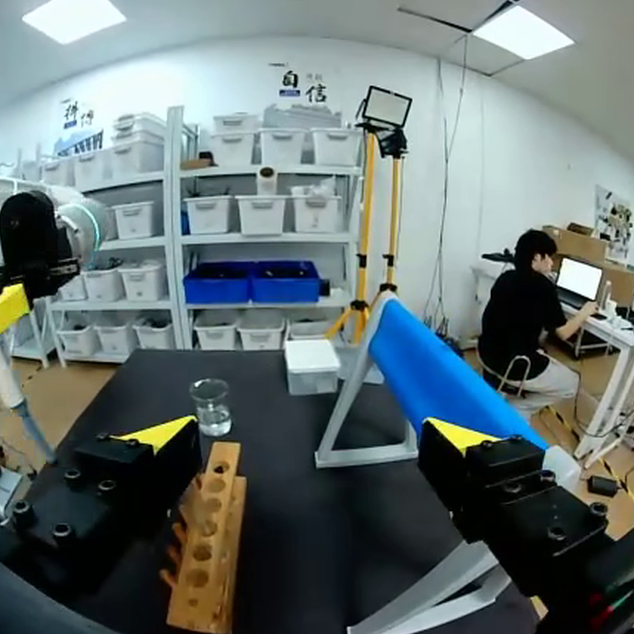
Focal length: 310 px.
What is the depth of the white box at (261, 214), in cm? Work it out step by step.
Real span ≈ 22.6 cm
Edges: (261, 195), (261, 234)
Span in pixels = 234 - 195 = 39 px
Distance = focal length × real span / span in pixels = 310 × 22.6 / 39 = 179.6 cm
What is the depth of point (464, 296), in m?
2.661
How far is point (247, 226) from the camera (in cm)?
174.8
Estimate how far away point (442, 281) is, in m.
2.588
